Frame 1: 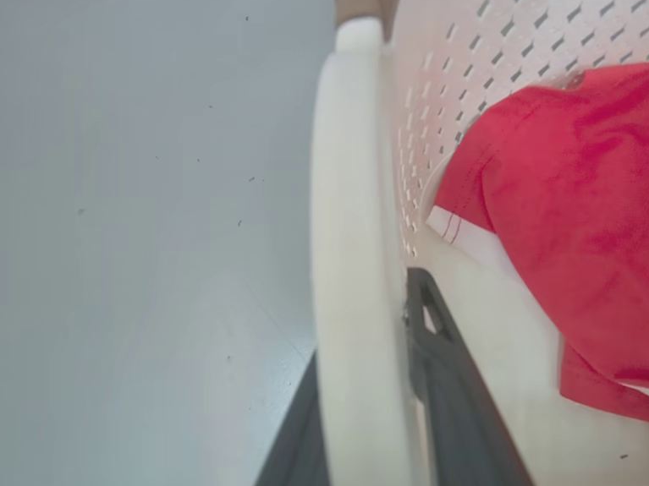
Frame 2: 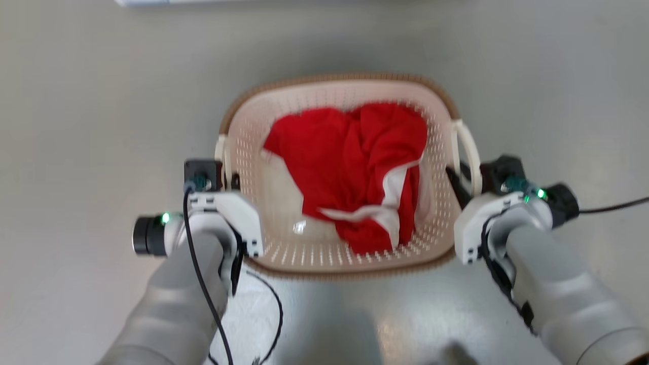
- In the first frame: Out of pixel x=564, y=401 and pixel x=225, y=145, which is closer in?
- pixel x=564, y=401
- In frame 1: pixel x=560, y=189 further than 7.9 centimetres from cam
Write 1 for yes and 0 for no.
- 1
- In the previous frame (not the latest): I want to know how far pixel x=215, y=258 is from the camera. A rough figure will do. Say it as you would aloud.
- twenty-three centimetres
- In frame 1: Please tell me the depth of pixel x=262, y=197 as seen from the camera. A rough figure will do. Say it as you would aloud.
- twenty-three centimetres
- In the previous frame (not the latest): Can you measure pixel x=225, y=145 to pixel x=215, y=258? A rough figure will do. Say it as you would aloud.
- six centimetres
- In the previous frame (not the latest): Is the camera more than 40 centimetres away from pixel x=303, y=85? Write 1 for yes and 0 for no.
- 0
